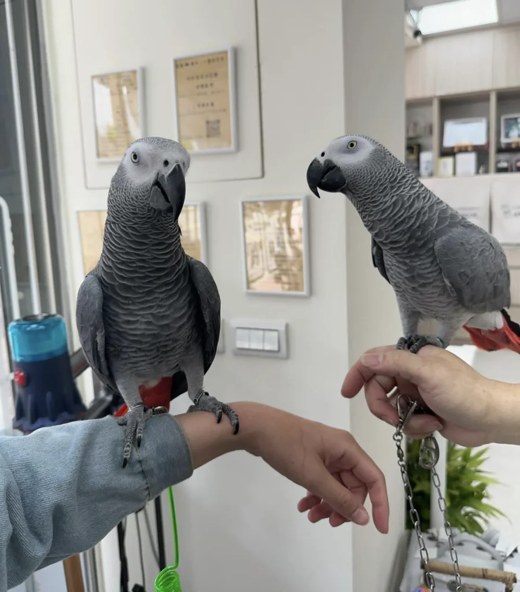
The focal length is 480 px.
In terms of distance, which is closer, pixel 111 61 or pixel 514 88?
pixel 111 61

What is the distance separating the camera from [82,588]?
44.3 inches

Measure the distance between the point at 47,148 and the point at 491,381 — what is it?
4.01ft

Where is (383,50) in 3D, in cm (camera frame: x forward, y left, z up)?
(97, -25, 50)

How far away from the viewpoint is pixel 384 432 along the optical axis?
4.81ft

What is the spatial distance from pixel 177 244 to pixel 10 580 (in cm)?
46

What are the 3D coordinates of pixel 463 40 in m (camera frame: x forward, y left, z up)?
(2.91, -1.24, 1.56)

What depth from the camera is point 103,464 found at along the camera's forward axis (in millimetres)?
611

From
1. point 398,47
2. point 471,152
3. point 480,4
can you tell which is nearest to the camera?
point 398,47

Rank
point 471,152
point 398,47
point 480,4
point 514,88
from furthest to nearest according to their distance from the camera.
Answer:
1. point 514,88
2. point 480,4
3. point 471,152
4. point 398,47

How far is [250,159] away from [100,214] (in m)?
0.43

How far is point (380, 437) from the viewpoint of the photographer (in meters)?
1.43

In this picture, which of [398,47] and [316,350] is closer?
[398,47]

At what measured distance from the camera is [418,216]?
2.01 ft

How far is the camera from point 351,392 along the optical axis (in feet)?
2.48

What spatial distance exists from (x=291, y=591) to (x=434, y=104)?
237 centimetres

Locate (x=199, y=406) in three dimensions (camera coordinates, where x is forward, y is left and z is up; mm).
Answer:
(704, 89, -164)

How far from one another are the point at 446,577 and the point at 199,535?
735 mm

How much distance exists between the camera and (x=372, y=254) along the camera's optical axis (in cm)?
72

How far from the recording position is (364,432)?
1311 mm

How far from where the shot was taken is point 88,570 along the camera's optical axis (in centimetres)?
132

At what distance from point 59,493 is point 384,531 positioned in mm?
470
